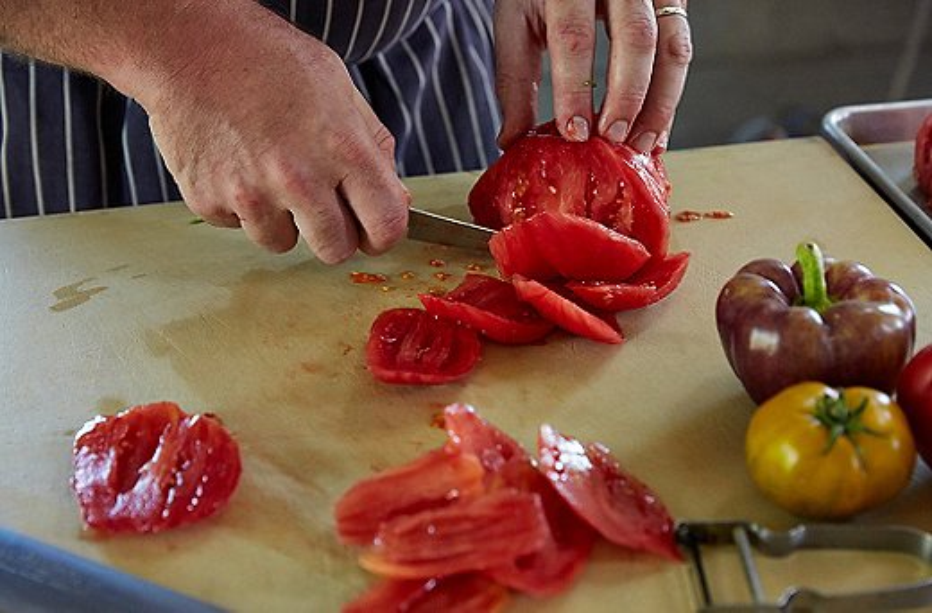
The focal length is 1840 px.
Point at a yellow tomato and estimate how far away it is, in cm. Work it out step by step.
Position in the image: (828, 450)
Edge pixels: (746, 447), (914, 452)
Apparent span = √((914 − 746)² + (452 − 447)²) = 168 px
Real span ≈ 6.7 cm
Distance = focal length × real span / apparent span = 1840 × 6.7 / 168 = 73.4 cm
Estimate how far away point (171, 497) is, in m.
0.761
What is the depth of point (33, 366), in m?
0.861
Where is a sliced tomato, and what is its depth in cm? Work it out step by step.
Position in the image: (576, 187)
Edge pixels: (481, 176), (667, 196)
Apparent span = √((667 − 481)² + (196 − 176)²) = 187 px
Real span ≈ 9.5 cm
Distance = focal length × real span / apparent span = 1840 × 9.5 / 187 = 93.5 cm
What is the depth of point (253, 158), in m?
0.852
